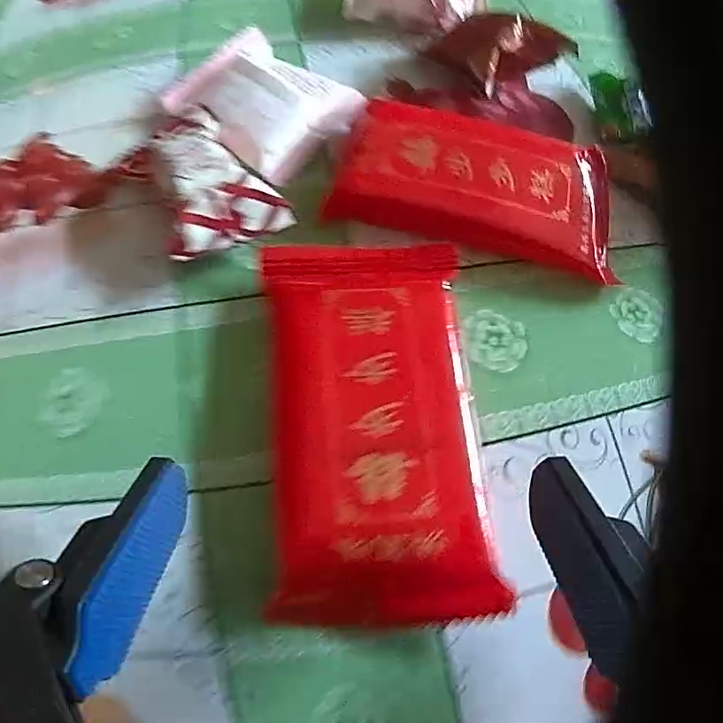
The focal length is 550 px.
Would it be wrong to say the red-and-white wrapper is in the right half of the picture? Yes.
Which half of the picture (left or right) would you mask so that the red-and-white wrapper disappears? Left.
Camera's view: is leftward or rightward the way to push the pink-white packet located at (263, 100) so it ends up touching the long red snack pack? Rightward.
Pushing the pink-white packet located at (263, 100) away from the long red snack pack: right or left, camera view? Left.
